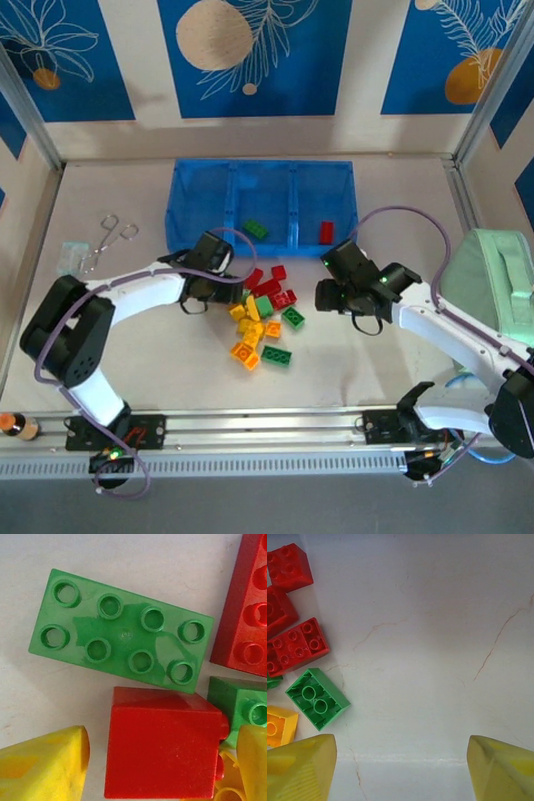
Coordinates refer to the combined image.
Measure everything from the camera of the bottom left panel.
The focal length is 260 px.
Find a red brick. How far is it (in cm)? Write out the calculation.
Location: (164, 738)
Edges: (108, 742), (217, 751)
Size in the image = sqrt((217 - 108)**2 + (751 - 742)**2) = 109 px
Actual size ~ 3.8 cm
Distance = focal length * actual size / size in the image = 260 * 3.8 / 109 = 9.1 cm
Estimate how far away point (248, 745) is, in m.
0.082
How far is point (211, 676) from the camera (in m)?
0.121
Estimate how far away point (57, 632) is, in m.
0.091
